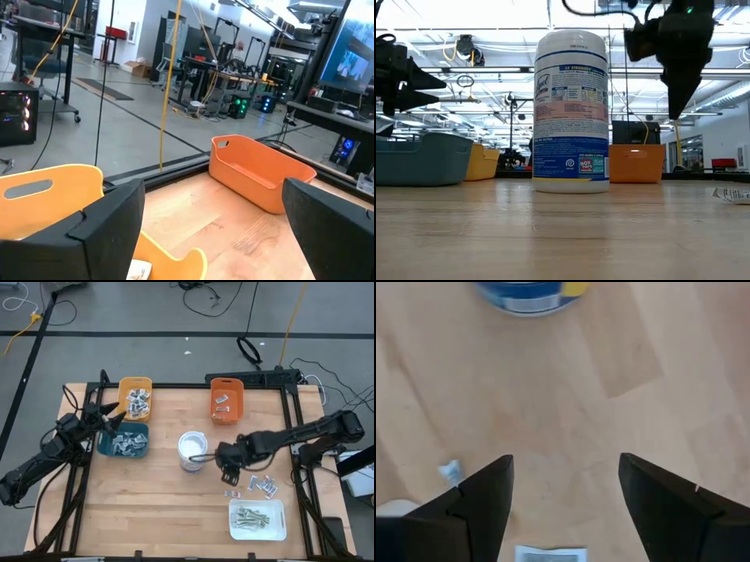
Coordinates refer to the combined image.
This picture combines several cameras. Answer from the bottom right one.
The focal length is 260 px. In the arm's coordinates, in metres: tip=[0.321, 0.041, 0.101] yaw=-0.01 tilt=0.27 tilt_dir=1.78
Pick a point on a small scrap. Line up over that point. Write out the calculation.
Small scrap: pixel (450, 470)
Spot straight below the gripper: (561, 429)
Offset right in the image ≈ -0.093 m
Offset up in the image ≈ -0.035 m
Image right, in the arm's axes = (cos(yaw), sin(yaw)) = (cos(-0.01), sin(-0.01)) = (1.000, -0.010)
Image up, in the arm's axes = (-sin(yaw), cos(yaw)) = (0.010, 1.000)
Move = offset right · image right + offset up · image up = -0.093 · (1.000, -0.010) + (-0.035) · (0.010, 1.000) = (-0.093, -0.034) m
Goal = tip + move = (0.321, 0.041) + (-0.093, -0.034) = (0.228, 0.007) m
Distance to move = √((-0.093)² + (-0.034)²) = 0.099 m
Already lined up (within 0.02 m)? 0.099 ≥ 0.02, so no
